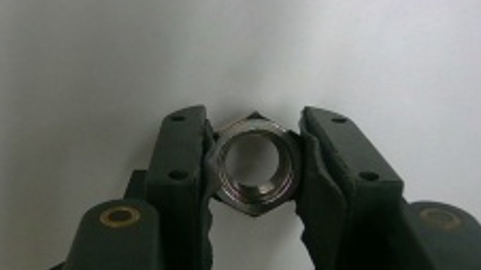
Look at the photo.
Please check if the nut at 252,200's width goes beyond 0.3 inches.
yes
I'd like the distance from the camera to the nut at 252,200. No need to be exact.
4 inches
